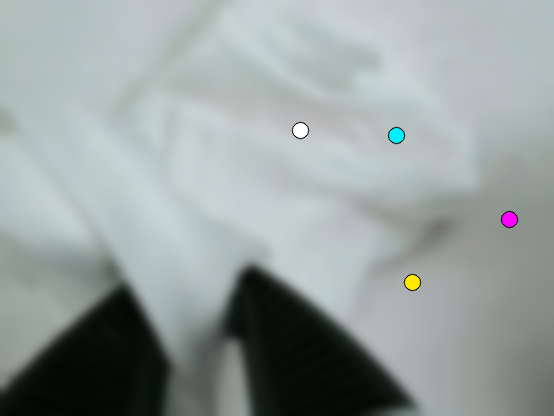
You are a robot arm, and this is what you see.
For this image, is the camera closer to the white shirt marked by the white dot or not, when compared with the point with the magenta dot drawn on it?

Yep.

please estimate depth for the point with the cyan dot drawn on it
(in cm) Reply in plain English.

The range from the camera to the point with the cyan dot drawn on it is 19.8 cm.

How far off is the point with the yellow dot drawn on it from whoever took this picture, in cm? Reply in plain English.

The range from the camera to the point with the yellow dot drawn on it is 21.7 cm.

